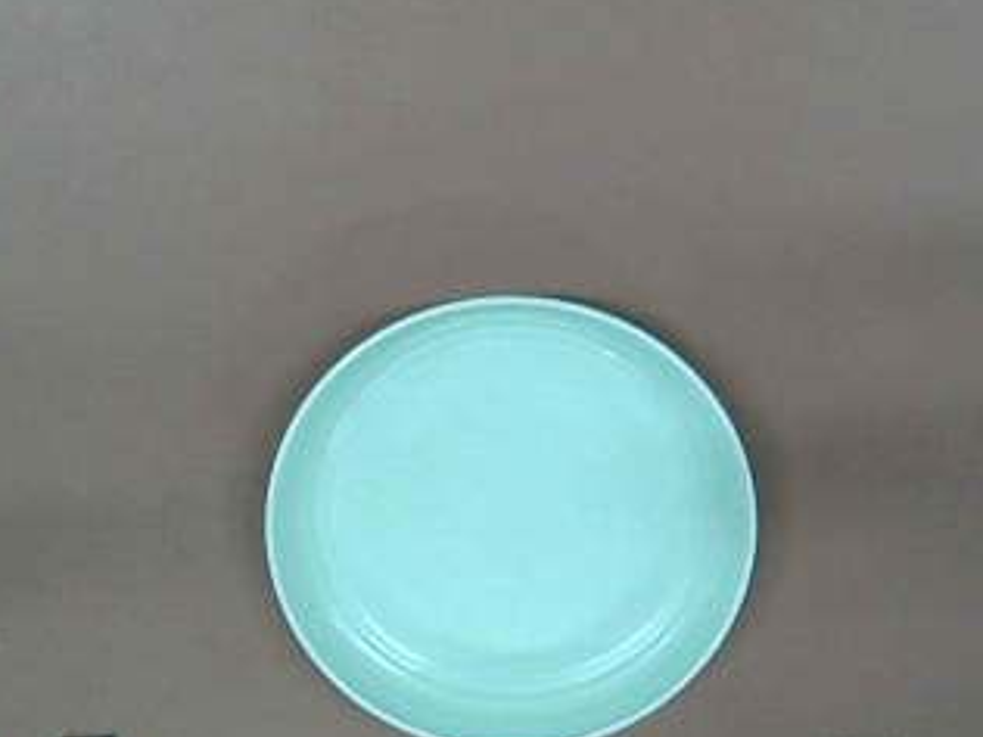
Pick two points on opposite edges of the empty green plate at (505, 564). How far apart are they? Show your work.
True size ≈ 20.1 cm
Edge pixels: (265, 525), (757, 525)
Size in the image = 757 − 265 = 492 px
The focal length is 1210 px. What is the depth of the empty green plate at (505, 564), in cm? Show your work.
Depth = focal length × true size ÷ size in the image = 1210 × 20.1 ÷ 492 = 49.4 cm
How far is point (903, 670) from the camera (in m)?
0.53
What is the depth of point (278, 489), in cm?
48.8
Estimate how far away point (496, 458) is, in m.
0.50
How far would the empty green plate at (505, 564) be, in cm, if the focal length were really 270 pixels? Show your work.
Depth = focal length × true size ÷ size in the image = 270 × 20.1 ÷ 492 = 11.0 cm
